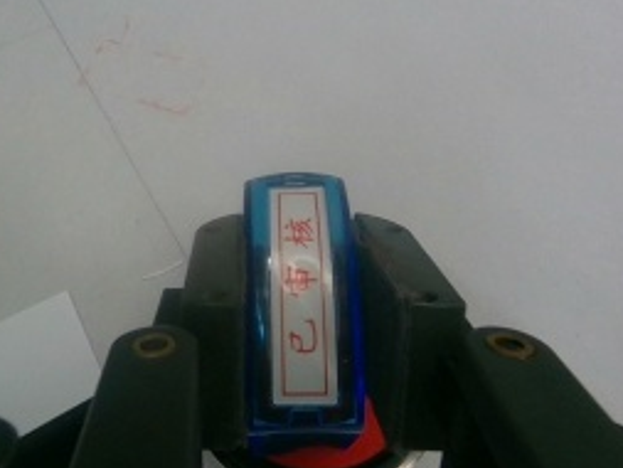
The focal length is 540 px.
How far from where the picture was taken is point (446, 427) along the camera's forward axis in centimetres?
7.9

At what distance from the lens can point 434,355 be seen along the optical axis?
0.078 m

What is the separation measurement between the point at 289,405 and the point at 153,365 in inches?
1.05

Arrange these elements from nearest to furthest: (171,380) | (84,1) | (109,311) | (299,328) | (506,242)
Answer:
1. (171,380)
2. (299,328)
3. (109,311)
4. (506,242)
5. (84,1)

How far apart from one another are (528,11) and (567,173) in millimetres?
75

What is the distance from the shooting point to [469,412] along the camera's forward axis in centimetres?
7.2

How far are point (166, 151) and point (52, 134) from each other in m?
0.040

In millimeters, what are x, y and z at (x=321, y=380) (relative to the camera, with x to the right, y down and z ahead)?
(1, 23, 85)

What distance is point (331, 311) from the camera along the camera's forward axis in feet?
0.288

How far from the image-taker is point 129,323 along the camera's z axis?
0.494 feet

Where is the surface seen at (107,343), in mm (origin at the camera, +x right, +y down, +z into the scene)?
(-58, 31, 147)

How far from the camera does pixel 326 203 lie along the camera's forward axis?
0.312 feet

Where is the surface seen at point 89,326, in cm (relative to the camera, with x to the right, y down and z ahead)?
(-6.4, 2.7, 14.9)

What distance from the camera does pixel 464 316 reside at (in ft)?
0.254

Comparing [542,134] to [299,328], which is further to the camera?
[542,134]

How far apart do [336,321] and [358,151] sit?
0.346 feet

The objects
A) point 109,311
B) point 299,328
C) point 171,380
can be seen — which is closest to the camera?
point 171,380

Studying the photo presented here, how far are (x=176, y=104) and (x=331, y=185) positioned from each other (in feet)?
0.354

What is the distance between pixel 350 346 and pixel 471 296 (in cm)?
8.7

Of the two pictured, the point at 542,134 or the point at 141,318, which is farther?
the point at 542,134

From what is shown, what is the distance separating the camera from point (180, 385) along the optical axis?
0.062 m

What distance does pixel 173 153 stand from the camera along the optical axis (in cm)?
17.6
